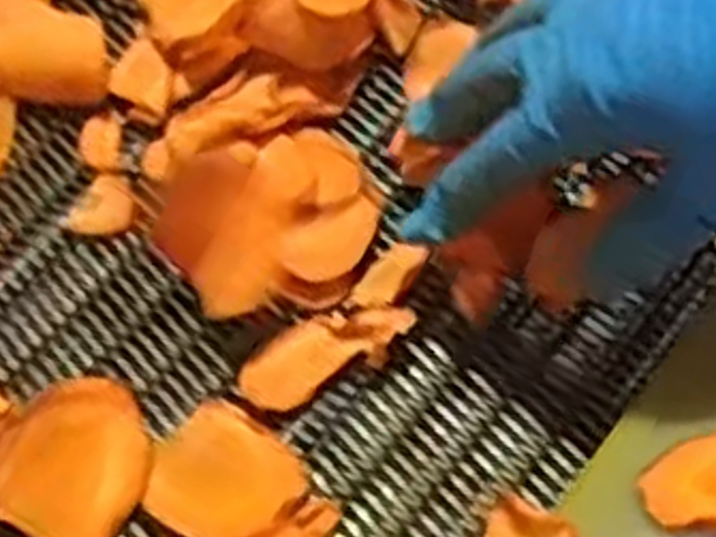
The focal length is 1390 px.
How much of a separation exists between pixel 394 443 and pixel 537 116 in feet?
0.418

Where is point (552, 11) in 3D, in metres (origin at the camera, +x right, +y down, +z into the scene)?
(0.058, -0.076, 0.406)

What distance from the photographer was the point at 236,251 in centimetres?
45.8

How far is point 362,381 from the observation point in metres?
0.450

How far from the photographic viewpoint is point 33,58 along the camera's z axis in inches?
19.60

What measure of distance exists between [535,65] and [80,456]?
181 millimetres

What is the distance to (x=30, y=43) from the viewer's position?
1.634 feet

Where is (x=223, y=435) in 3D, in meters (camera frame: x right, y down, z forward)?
(-0.042, 0.052, 0.445)

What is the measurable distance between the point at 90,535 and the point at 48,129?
0.508 ft

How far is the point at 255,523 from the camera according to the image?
42.6 centimetres

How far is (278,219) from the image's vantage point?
1.497 ft

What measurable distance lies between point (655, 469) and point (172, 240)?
0.173 metres

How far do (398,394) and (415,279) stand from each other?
39 mm

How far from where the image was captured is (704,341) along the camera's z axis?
1.426ft

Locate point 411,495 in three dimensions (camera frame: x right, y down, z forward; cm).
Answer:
(1.7, 7.3, 44.7)

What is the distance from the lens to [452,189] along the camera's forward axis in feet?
1.373

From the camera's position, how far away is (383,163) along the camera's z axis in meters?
0.486
